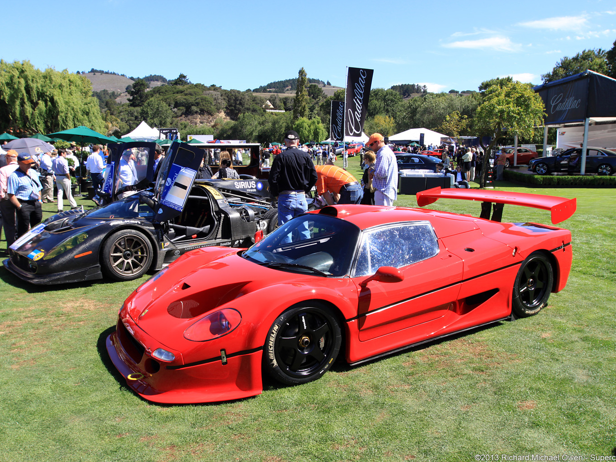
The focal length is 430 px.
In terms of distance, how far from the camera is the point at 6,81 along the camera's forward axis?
4095cm

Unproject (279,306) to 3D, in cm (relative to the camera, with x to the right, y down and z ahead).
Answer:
(-20, 52, 300)

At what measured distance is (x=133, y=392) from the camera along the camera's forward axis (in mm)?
3038

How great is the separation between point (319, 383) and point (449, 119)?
60.0 metres

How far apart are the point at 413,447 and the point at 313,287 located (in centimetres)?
122

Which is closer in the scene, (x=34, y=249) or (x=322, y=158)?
(x=34, y=249)

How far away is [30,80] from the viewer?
4086cm

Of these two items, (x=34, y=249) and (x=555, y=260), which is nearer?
(x=555, y=260)

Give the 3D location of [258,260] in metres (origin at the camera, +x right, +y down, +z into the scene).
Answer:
(-0.44, 0.26, 3.84)

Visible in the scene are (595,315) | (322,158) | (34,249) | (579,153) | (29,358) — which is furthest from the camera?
(322,158)

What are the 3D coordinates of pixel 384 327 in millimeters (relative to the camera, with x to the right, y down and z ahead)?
(607, 771, 3468)

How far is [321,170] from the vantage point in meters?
7.88

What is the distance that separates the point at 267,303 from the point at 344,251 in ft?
2.96

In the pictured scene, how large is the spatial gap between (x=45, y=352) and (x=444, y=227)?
3801mm

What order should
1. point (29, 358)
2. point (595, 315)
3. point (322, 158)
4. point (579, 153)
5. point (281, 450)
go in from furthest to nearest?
1. point (322, 158)
2. point (579, 153)
3. point (595, 315)
4. point (29, 358)
5. point (281, 450)

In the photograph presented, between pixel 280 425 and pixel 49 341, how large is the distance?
260 centimetres

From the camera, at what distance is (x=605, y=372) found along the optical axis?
3.30m

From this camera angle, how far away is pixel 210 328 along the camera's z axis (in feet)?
9.76

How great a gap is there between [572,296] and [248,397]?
4032 millimetres

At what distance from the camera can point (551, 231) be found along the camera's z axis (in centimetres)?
459

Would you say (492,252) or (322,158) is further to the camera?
(322,158)

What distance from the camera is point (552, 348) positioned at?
373cm

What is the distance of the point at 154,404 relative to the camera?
113 inches
